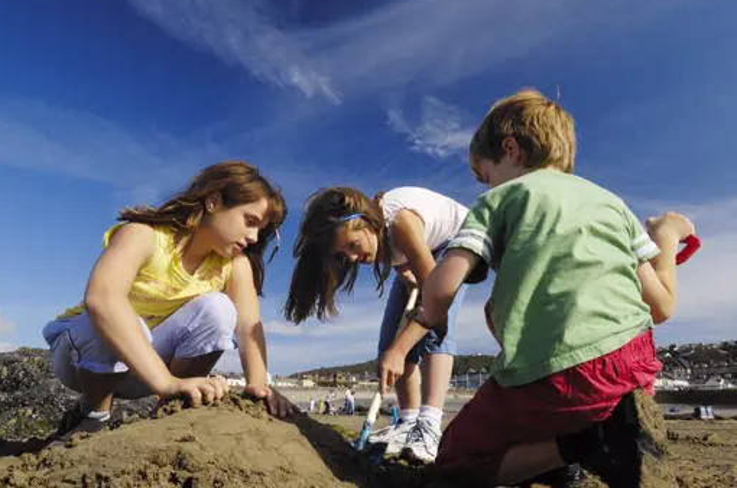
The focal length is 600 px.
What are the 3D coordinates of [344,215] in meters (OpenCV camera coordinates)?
(-0.15, -0.18, 3.90)

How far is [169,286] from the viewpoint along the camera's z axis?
3143mm

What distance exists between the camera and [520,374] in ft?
6.68

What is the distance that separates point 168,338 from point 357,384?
163 ft

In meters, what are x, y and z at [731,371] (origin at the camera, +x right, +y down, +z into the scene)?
(24.35, 8.56, 39.49)

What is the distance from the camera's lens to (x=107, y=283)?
2635 millimetres

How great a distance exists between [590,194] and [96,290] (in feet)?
6.75

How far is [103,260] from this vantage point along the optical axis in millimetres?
2704

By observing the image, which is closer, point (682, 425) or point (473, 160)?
point (473, 160)

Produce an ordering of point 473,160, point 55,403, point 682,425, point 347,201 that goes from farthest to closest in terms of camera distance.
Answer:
point 682,425, point 55,403, point 347,201, point 473,160

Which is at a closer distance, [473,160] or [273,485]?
[273,485]

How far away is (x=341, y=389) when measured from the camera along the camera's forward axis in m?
46.4

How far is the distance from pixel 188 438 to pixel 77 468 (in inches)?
14.2

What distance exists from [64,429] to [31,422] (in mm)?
2483

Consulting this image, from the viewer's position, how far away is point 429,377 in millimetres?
3739

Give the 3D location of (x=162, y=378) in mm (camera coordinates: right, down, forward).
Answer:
(-882, 581, 2593)

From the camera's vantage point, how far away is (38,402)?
614cm

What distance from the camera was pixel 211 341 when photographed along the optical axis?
313 centimetres

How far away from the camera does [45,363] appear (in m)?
7.48

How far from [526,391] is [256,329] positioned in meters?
1.83

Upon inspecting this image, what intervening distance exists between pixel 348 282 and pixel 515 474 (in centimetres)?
221

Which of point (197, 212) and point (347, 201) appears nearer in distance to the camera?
point (197, 212)

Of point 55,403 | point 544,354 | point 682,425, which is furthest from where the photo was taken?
point 682,425
